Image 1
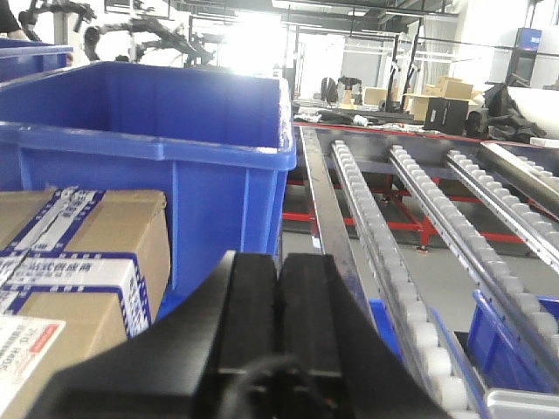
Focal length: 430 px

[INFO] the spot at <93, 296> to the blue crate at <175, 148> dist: 14.0 cm
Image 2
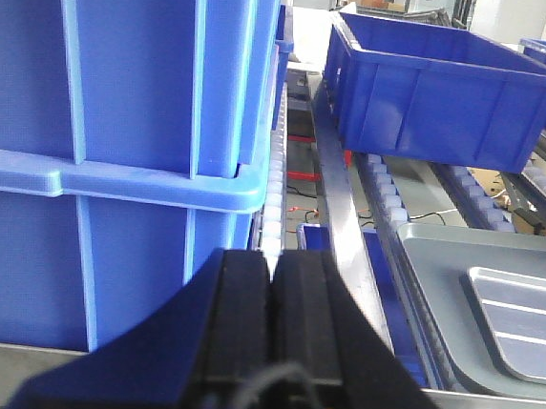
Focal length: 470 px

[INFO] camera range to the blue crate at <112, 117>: 26.5 cm
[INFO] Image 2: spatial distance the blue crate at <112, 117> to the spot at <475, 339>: 34.9 cm
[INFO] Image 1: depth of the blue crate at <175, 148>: 37.5 cm
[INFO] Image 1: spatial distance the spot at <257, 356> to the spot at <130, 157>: 33.9 cm
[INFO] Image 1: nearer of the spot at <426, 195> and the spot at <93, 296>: the spot at <93, 296>
